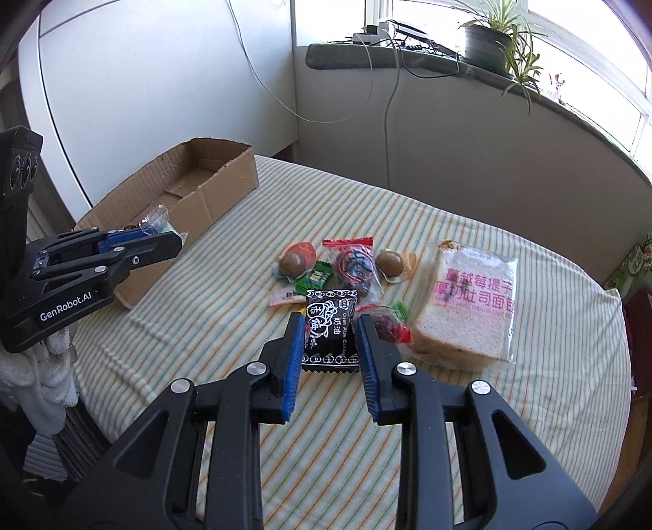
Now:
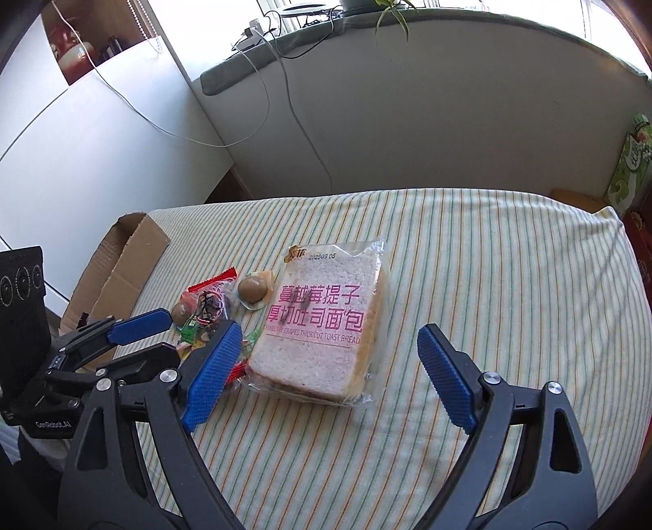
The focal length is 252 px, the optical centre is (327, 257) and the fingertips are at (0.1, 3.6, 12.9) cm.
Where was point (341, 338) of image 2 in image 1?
[505, 315]
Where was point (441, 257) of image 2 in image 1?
[526, 284]
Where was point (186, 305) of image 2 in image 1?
[302, 258]
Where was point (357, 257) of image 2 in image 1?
[507, 264]
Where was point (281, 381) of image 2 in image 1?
[451, 345]
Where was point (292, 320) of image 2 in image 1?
[462, 296]
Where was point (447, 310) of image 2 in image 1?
[530, 317]
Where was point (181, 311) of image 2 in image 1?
[296, 262]
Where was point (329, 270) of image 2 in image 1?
[488, 266]
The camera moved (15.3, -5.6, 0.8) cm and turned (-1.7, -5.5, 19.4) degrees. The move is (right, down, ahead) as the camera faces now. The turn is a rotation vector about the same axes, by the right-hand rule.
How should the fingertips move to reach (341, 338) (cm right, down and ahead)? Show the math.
In image 1: (505, 315)
Lens distortion: too large to triangulate
Estimated depth ≈ 13.9 cm
Right of the camera = (x - centre x) · depth / focal length = (341 - 327) · 13.9 / 252 = 0.8 cm
Down from the camera = (y - centre y) · depth / focal length = (338 - 257) · 13.9 / 252 = 4.5 cm
Offset = (right, down, depth) - fingertips = (0.8, 4.5, 13.9) - (0.1, 3.6, 12.9) = (0.7, 0.9, 1.0) cm
Would closing now pinch that exact spot? maybe
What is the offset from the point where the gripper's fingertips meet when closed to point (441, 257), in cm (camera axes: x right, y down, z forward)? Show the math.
In image 1: (526, 284)
Lens distortion: too large to triangulate
Estimated depth ≈ 19.0 cm
Right of the camera ≈ 9.3 cm
Down from the camera ≈ 0.0 cm
Offset = (right, down, depth) - fingertips = (9.3, 0.0, 19.0) - (0.1, 3.6, 12.9) = (9.2, -3.6, 6.1) cm
Would closing now pinch that exact spot? no
